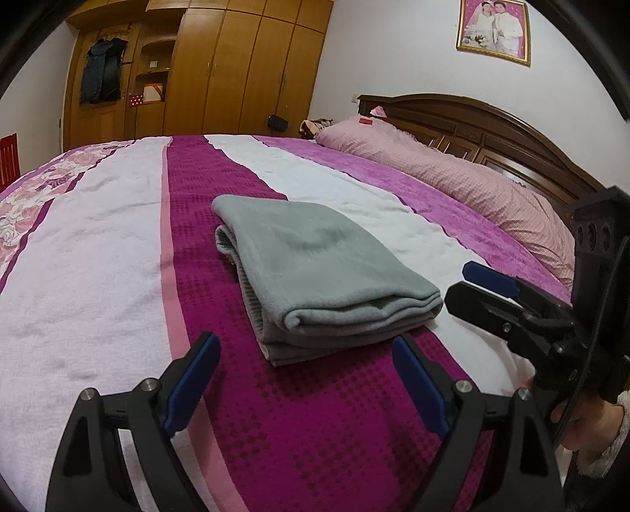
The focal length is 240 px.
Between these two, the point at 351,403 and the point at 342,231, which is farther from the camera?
the point at 342,231

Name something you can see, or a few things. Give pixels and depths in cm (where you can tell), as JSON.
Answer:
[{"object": "long pink pillow", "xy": [453, 177], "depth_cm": 75.0}, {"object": "grey pants", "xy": [315, 272], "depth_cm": 15.3}, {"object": "bedspread", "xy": [99, 256], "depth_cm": 16.6}, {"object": "wooden headboard", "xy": [492, 130]}]

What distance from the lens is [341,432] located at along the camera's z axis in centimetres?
10.2

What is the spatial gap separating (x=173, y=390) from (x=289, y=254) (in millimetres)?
115

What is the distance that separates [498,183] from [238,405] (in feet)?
3.336

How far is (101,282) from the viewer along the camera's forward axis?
0.473ft

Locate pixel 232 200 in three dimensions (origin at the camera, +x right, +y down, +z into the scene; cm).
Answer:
(-6.9, -6.6, 21.6)

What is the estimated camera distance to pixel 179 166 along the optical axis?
0.452m

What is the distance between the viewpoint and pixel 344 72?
180.7 cm

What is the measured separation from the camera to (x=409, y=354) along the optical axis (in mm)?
97

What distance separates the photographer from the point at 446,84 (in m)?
1.053

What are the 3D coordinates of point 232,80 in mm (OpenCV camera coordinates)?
(-729, -1922, 1820)

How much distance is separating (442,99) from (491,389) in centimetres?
172.6

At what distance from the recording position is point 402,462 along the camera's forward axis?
3.42 inches

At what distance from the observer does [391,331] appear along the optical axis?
0.525 ft

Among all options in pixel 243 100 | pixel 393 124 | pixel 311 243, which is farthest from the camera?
pixel 243 100

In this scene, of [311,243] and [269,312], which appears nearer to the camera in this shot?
[269,312]

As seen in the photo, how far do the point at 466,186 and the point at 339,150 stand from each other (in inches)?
29.54
